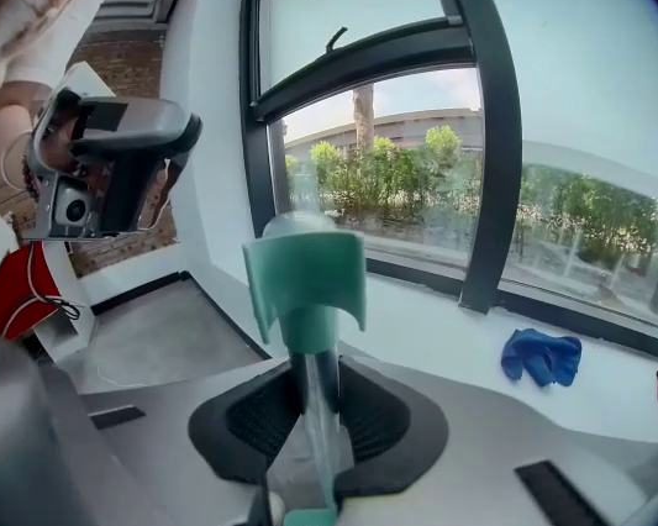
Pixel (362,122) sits fifty-three centimetres from the camera.
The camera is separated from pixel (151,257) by one hundred thirty-three centimetres.
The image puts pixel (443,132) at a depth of forty centimetres.
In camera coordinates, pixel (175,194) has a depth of one hundred seven centimetres.
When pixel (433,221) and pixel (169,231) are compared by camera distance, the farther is pixel (169,231).
